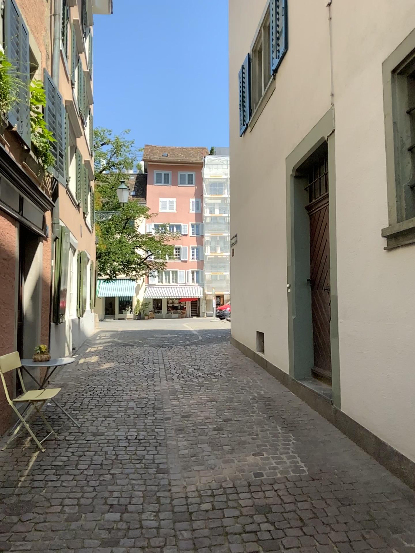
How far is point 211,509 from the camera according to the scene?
9.78ft

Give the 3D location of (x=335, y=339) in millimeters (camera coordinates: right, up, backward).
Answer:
(1273, -646, -4633)

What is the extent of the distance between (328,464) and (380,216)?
78.8 inches

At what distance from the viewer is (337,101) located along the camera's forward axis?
4.56 meters

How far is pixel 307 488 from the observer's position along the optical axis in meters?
3.23

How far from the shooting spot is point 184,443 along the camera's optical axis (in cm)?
418

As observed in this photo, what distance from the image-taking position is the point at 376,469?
3557 millimetres

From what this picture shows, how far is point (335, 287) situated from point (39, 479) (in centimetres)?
310

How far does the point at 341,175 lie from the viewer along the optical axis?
14.8 feet

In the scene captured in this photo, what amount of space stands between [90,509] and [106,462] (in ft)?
2.58

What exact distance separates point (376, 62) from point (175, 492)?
11.9 feet

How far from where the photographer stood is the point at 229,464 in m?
3.69

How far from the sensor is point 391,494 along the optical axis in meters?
3.12

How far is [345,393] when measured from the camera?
14.5 feet

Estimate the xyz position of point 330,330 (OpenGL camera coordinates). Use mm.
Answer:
(1242, -565, -4680)

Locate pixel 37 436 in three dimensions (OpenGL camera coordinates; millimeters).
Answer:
(-1602, -1508, -4305)
